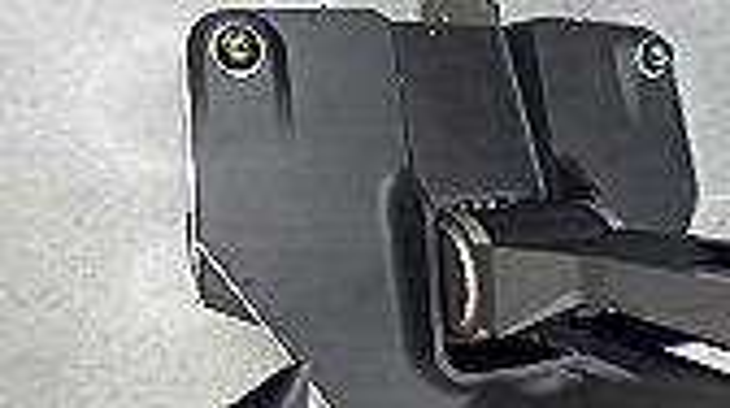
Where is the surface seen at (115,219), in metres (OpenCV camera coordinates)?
(-0.420, 0.026, 0.663)

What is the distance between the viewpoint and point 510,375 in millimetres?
403

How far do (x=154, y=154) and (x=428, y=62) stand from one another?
18.83 inches

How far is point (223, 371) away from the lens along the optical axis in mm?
702

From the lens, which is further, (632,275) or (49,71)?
(49,71)

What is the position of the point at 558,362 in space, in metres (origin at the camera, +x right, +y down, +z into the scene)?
(0.201, 0.165, 0.410)

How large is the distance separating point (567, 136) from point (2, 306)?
0.880 m

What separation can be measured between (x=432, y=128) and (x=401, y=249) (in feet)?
0.557

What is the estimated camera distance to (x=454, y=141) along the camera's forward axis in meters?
0.495

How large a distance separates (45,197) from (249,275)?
481mm

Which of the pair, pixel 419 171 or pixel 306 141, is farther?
pixel 419 171

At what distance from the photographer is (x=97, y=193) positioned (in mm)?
656

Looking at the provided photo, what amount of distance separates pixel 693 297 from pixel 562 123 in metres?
0.332

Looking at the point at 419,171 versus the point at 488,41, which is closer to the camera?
the point at 419,171

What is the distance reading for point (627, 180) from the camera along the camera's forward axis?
51.3 centimetres

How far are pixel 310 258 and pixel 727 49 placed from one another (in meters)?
1.218

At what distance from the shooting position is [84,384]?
638 millimetres

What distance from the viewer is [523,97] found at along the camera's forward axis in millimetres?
524

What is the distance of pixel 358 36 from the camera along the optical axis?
0.446 m

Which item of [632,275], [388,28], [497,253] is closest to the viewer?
[632,275]

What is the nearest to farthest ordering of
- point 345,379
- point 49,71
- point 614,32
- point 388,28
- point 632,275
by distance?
point 632,275
point 345,379
point 388,28
point 614,32
point 49,71

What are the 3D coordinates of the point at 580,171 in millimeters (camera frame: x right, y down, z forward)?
(270, -41, 494)

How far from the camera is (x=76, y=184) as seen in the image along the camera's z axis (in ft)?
2.127
